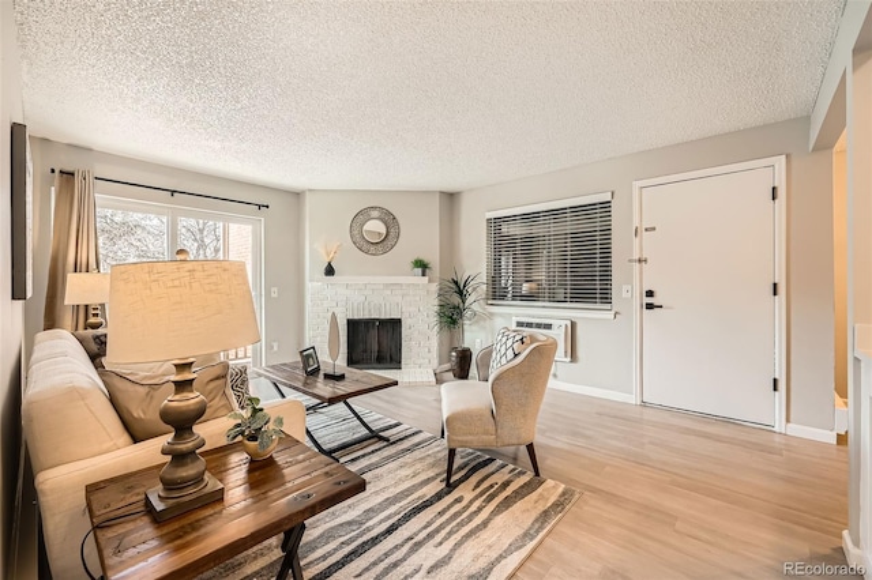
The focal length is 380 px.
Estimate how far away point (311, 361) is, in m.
2.939
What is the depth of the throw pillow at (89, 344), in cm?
271.1
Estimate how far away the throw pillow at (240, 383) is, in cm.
193.8
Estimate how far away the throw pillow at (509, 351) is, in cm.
265.0
